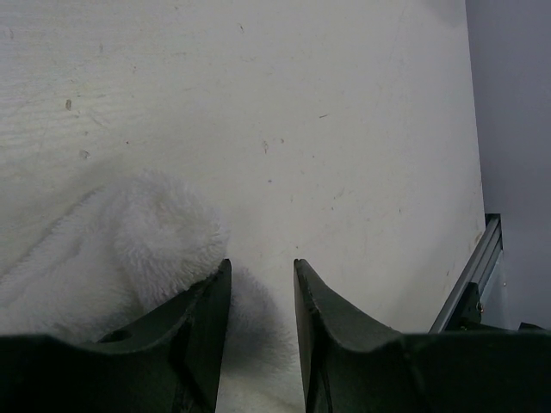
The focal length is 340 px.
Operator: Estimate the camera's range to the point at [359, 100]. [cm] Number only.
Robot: 27.3
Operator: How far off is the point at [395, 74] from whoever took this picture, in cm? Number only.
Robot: 32.1
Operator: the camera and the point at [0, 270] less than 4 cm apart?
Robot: no
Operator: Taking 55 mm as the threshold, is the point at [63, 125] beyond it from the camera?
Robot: yes
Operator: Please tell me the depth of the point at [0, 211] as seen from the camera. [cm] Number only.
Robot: 10.9
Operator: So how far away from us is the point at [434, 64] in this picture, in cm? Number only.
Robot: 39.7
